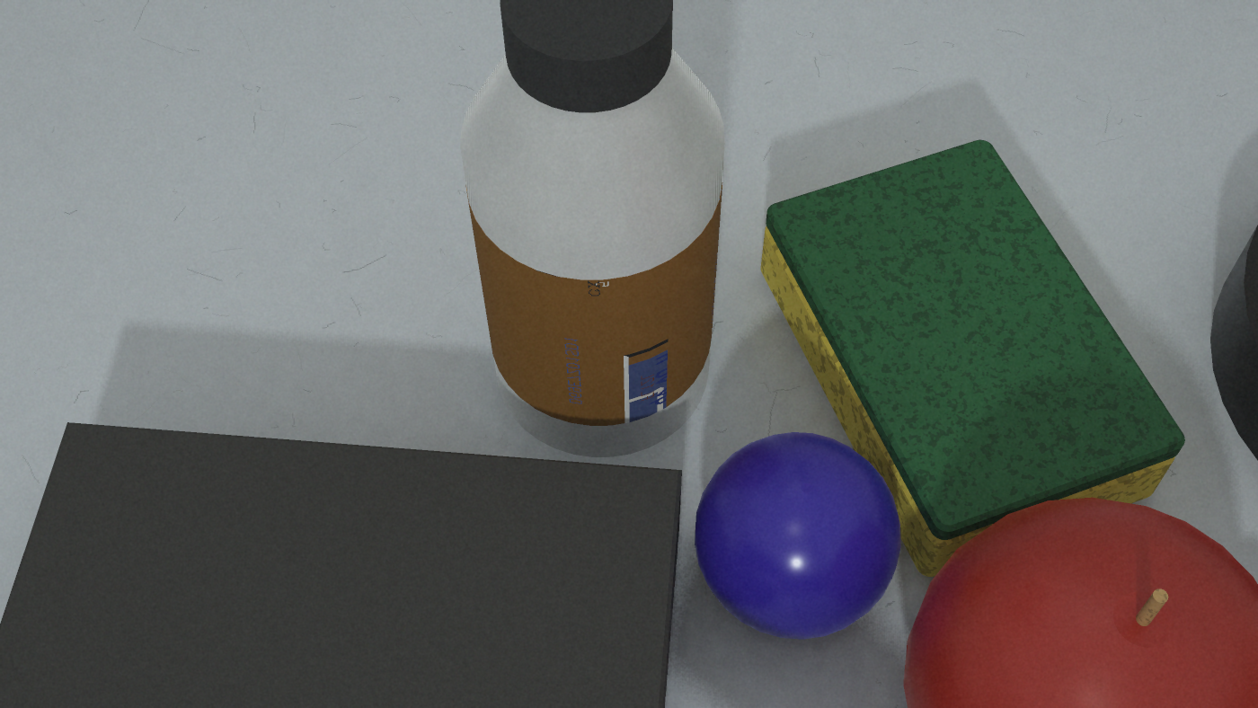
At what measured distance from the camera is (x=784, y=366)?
1.183 feet

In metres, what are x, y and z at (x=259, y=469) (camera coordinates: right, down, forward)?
(-0.077, 0.024, 0.313)

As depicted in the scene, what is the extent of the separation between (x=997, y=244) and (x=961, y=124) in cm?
6.4

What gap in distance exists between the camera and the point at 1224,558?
0.271m

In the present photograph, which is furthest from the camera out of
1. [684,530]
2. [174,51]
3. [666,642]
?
[174,51]

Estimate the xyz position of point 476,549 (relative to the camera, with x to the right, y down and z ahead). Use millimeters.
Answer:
(-31, 39, 303)

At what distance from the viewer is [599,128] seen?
26.6 centimetres

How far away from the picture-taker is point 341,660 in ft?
0.953

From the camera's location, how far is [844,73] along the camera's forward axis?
0.410 metres

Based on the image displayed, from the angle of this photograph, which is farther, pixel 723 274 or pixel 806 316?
pixel 723 274

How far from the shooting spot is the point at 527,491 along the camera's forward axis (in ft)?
1.017

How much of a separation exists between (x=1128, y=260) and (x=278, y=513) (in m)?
0.216

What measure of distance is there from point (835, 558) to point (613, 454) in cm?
7.2

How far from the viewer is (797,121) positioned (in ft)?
1.317

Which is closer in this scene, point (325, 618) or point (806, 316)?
point (325, 618)

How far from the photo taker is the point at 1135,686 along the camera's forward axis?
251mm

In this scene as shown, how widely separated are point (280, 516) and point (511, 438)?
2.49 inches

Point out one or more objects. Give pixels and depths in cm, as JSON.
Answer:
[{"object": "ball", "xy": [797, 535], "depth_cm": 29.2}, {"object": "sponge", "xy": [961, 348], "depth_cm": 33.2}]
